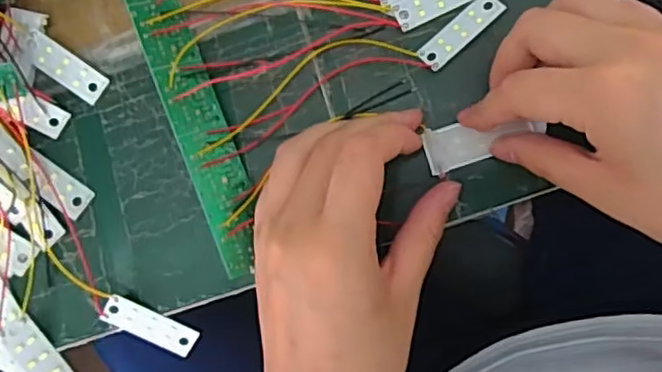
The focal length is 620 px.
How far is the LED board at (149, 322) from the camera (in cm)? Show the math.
Opposite edges: (103, 305), (193, 346)
Physical span ~ 4.8 cm
Apparent span = sqrt((193 - 103)**2 + (346 - 305)**2) = 99 px
Distance = focal length * physical span / apparent span = 620 * 4.8 / 99 = 30.1 cm
